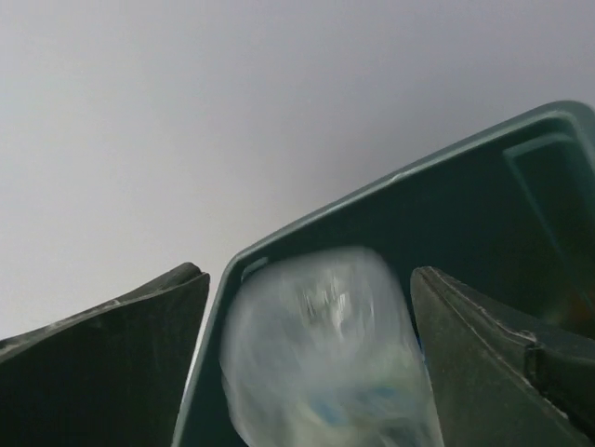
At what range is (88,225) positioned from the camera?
1.721 feet

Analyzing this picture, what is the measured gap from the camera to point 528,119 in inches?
8.55

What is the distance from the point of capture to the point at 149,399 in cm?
10.4

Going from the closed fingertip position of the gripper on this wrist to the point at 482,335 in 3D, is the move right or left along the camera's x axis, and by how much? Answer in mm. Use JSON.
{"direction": "right", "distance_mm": 38}

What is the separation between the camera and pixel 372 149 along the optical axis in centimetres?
39.3

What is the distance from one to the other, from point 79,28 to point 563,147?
1.240 feet

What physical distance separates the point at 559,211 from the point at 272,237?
0.219m

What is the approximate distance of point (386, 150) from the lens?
1.287 ft

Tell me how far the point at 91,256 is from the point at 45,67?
280 mm

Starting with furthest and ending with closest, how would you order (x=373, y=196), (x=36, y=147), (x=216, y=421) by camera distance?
(x=36, y=147)
(x=216, y=421)
(x=373, y=196)

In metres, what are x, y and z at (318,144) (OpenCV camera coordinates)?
(0.021, -0.078, 0.398)

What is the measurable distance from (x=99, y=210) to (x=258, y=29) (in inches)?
12.13

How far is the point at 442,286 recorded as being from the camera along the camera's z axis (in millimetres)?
120

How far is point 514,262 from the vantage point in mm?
314

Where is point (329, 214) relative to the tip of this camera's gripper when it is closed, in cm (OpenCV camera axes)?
(2.1, -2.4, 16.2)

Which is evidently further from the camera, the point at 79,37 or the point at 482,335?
the point at 79,37

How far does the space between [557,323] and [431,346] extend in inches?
12.88

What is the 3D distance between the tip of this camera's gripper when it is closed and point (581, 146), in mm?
153

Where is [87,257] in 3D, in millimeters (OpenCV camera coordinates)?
(-294, 48, 574)

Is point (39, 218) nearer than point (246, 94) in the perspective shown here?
No

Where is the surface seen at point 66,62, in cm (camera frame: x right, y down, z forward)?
(-20.8, -14.5, 36.7)

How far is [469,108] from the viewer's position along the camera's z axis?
35.1 cm

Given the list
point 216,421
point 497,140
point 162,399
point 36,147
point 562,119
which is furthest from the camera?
point 36,147

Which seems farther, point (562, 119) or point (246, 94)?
point (246, 94)

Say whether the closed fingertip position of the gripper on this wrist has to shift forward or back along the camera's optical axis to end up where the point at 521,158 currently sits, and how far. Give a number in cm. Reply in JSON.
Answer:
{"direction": "forward", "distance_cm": 8.5}

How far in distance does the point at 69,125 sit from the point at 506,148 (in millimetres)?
403

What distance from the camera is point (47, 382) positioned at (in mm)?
66
